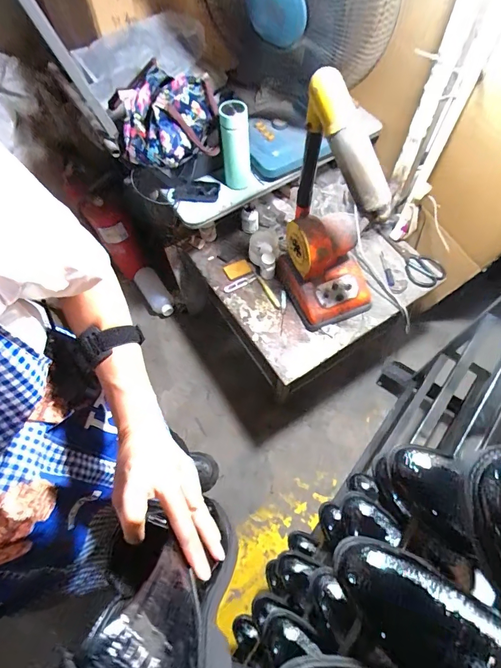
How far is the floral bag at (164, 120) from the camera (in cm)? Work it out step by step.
Opposite edges: (108, 109), (217, 109)
Physical span ≈ 25.5 cm
Apparent span = 217 - 108 = 109 px
Focal length ≈ 360 px
Depth = focal length · physical span / apparent span = 360 · 25.5 / 109 = 84.2 cm
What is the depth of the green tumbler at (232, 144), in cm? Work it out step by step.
Opposite edges: (232, 99), (239, 189)
Physical span ≈ 21.9 cm
Apparent span = √((239 - 232)² + (189 - 99)²) = 90 px
Depth = focal length · physical span / apparent span = 360 · 21.9 / 90 = 87.6 cm
